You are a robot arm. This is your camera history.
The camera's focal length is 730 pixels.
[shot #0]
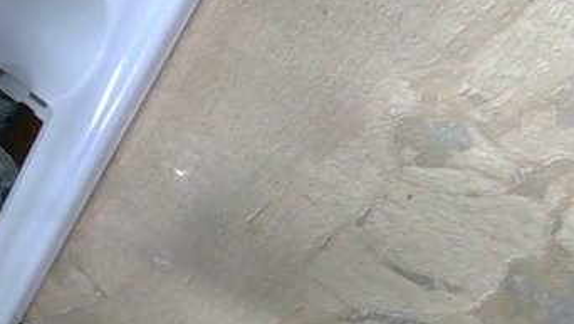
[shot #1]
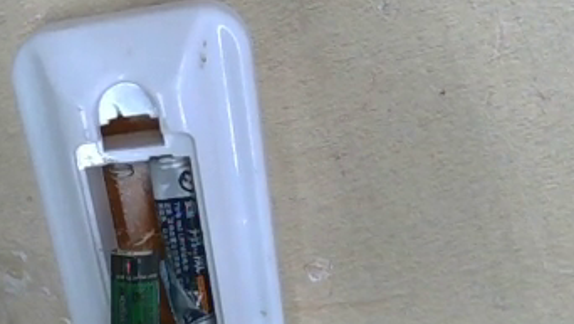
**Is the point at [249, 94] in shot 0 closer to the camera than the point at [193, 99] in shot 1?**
no

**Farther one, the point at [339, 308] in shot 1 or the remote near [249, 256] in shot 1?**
point at [339, 308] in shot 1

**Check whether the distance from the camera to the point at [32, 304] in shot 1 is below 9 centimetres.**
no

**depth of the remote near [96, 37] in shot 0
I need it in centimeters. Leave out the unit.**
16.2

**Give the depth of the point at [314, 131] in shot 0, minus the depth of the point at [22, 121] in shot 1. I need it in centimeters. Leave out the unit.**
2.9

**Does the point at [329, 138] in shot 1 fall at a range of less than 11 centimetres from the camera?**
no

